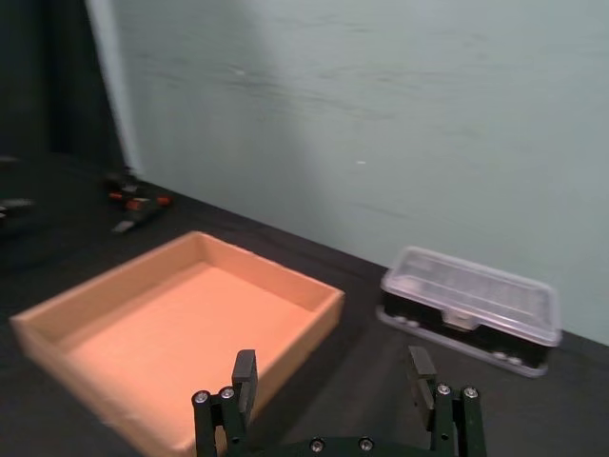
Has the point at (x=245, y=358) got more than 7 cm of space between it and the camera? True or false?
true
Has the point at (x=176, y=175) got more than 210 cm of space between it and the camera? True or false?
false
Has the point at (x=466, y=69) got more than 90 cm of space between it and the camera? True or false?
false
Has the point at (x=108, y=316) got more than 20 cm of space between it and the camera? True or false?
true
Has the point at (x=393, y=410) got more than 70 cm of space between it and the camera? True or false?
false
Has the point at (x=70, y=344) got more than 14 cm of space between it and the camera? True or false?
true
